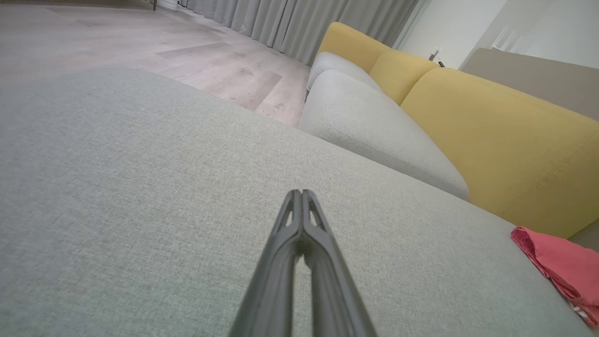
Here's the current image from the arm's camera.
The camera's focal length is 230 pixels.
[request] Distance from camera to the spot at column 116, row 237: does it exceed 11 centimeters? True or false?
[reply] true
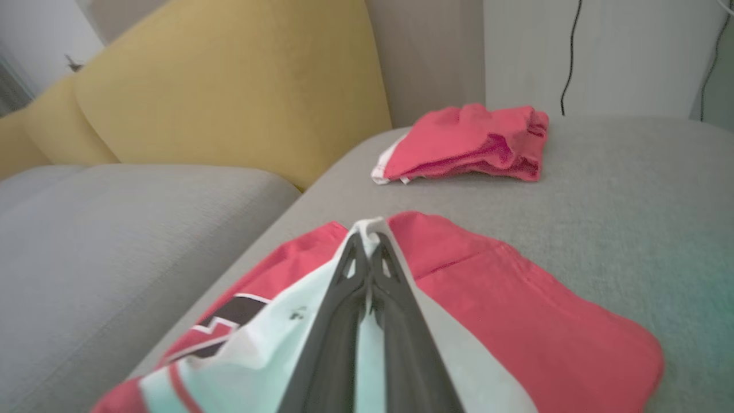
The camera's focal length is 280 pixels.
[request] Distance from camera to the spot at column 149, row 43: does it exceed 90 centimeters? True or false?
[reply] false
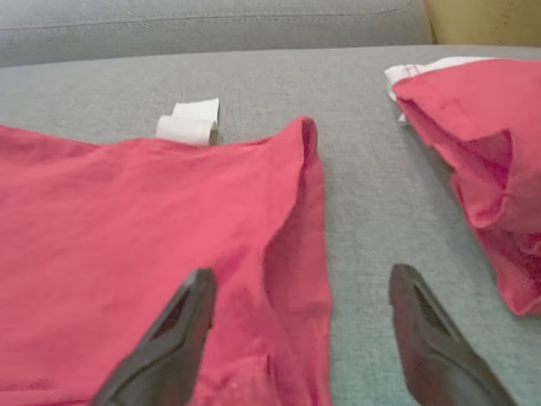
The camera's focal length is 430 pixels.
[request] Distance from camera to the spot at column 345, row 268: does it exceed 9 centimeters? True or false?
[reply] true
